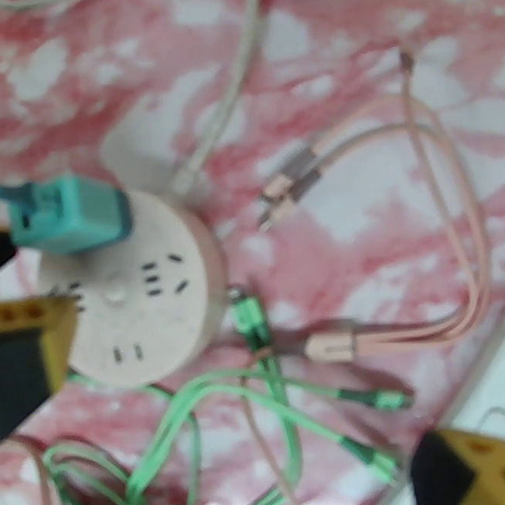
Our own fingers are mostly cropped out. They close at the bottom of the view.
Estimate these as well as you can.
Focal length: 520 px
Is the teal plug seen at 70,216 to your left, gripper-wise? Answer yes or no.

Yes.

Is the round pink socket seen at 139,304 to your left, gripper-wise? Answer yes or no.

Yes.

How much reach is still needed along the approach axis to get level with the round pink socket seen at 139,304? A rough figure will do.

6 inches.

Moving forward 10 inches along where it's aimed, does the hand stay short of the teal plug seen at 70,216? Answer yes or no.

No.

